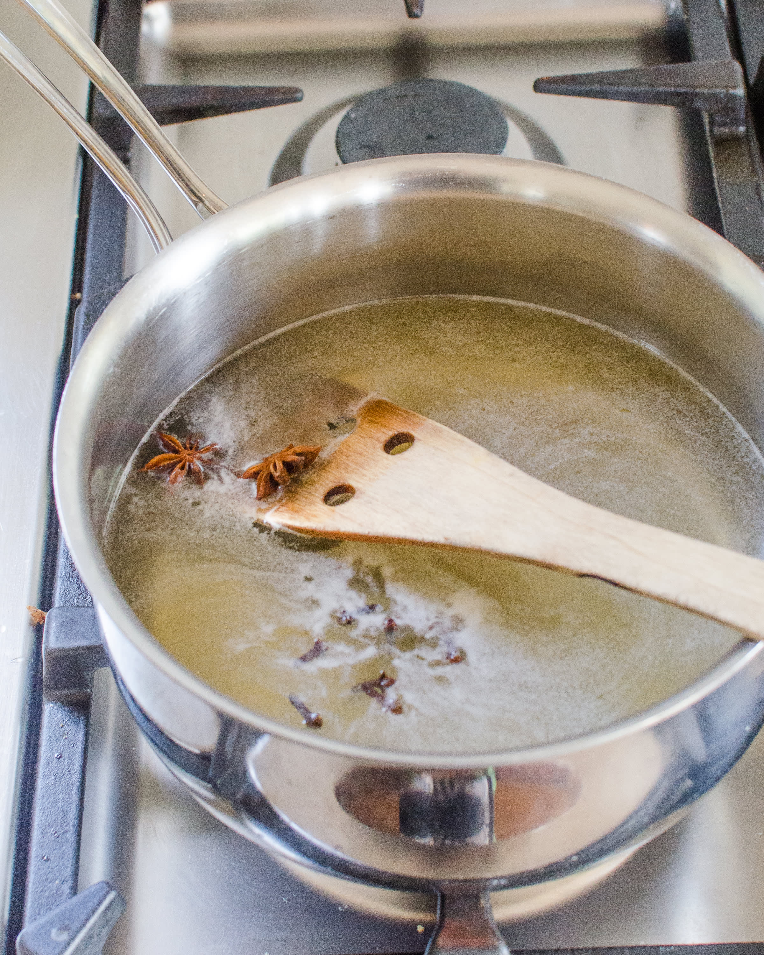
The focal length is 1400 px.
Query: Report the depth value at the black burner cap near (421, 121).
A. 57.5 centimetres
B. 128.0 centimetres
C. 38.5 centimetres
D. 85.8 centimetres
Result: A
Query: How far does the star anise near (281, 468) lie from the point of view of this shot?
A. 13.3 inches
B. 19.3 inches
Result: B
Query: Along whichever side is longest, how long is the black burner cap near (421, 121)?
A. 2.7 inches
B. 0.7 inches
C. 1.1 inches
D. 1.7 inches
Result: A
